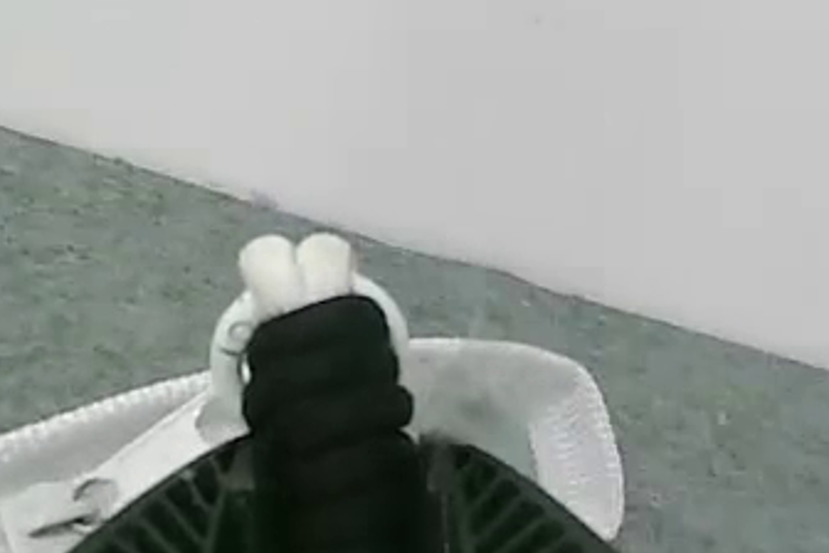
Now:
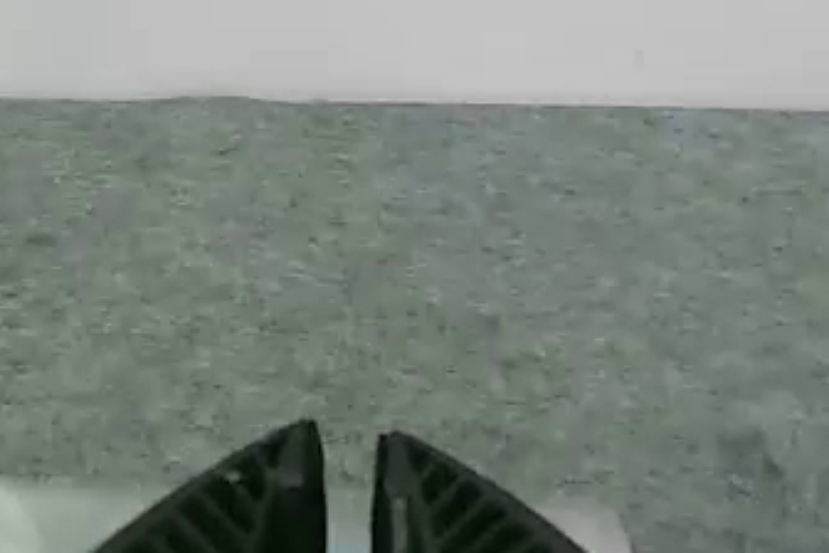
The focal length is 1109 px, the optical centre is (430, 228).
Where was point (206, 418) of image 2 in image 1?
hidden
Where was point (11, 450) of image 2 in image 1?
hidden
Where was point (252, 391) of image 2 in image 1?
hidden
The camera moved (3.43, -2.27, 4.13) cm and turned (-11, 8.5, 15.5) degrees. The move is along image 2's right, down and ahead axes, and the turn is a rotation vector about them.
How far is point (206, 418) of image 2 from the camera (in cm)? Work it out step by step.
In image 1: hidden, so can't triangulate
Depth by eye ≈ 35.2 cm
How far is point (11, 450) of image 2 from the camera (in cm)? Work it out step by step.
In image 1: hidden, so can't triangulate
Depth by eye ≈ 32.1 cm
